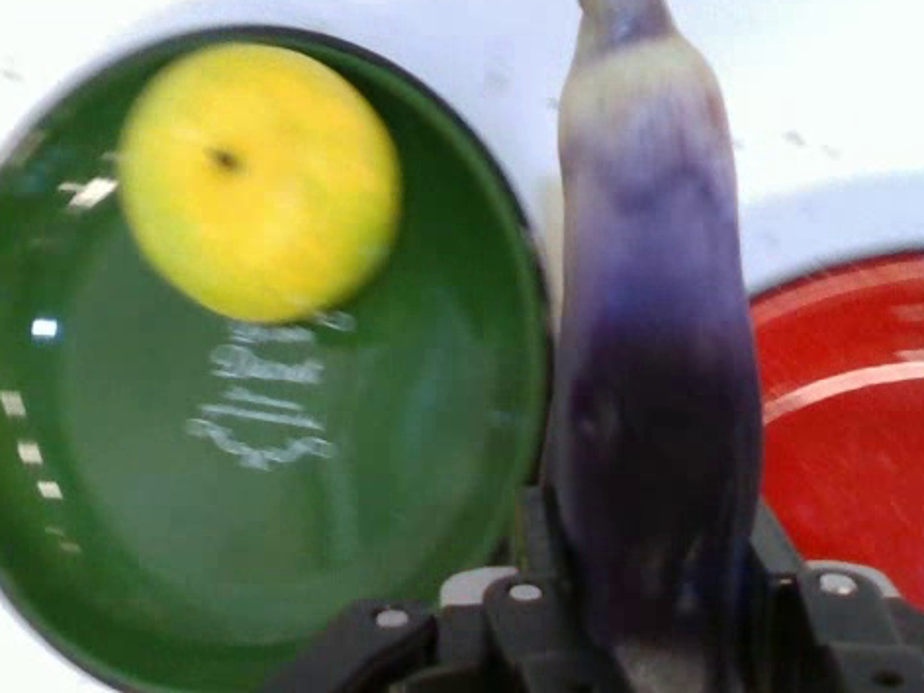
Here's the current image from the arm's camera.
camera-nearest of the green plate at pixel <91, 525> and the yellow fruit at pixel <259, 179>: yellow fruit
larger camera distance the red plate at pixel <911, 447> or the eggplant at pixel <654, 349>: red plate
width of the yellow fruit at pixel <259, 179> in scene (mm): 88
